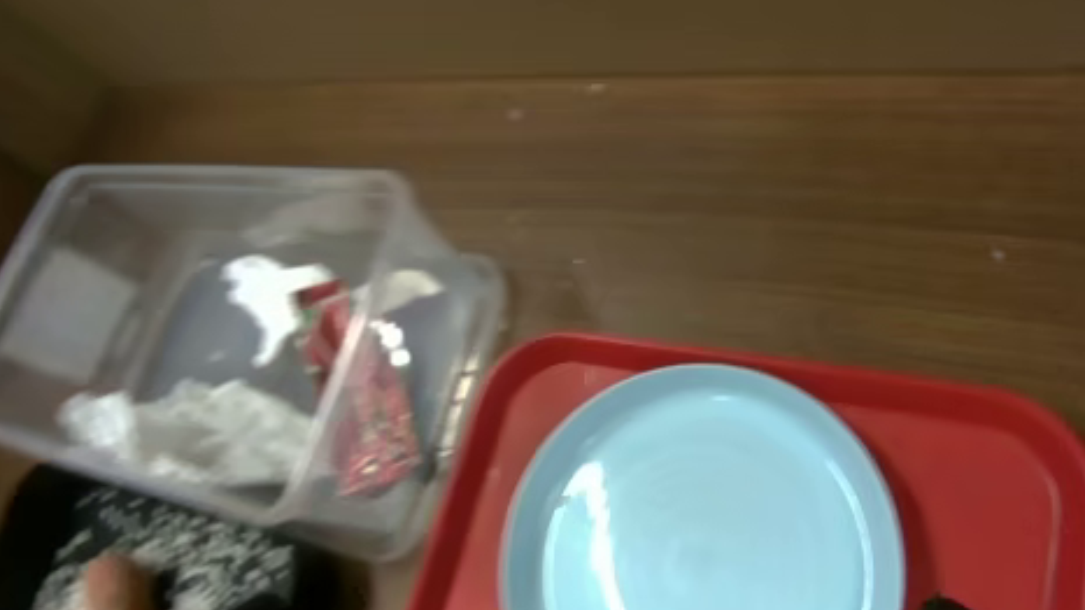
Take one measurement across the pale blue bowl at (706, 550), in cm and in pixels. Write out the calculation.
Real span ~ 18.5 cm
Edge pixels: (501, 570), (902, 570)
Apparent span = 902 - 501 = 401 px
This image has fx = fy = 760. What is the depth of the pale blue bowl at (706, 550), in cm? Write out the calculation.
Distance = focal length * real span / apparent span = 760 * 18.5 / 401 = 35.1 cm
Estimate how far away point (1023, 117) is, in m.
0.381
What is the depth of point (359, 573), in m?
0.430
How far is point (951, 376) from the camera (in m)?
0.348
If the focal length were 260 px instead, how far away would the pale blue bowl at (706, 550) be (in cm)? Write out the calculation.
Distance = focal length * real span / apparent span = 260 * 18.5 / 401 = 12.0 cm
